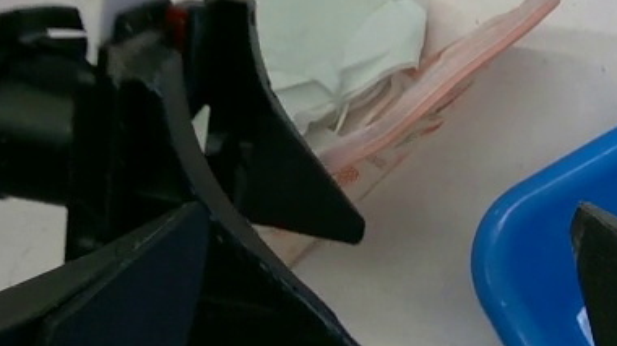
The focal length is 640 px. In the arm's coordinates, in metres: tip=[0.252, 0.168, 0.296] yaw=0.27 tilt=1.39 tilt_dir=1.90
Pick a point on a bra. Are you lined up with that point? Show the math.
Bra: pixel (336, 38)
Spot straight below the gripper: (494, 334)
Error right in the picture ≈ -0.111 m
Error up in the picture ≈ 0.235 m
Picture right, in the arm's axes = (cos(yaw), sin(yaw)) = (cos(0.27), sin(0.27)) = (0.964, 0.267)
Picture up, in the arm's axes = (-sin(yaw), cos(yaw)) = (-0.267, 0.964)
Move = error right * picture right + error up * picture up = -0.111 * (0.964, 0.267) + 0.235 * (-0.267, 0.964) = (-0.170, 0.197) m
New position = tip + move = (0.252, 0.168) + (-0.170, 0.197) = (0.082, 0.365) m
Length of the move = sqrt((-0.170)^2 + 0.197^2) = 0.260 m
Lined up (within 0.02 m)? 0.260 >= 0.02, so no
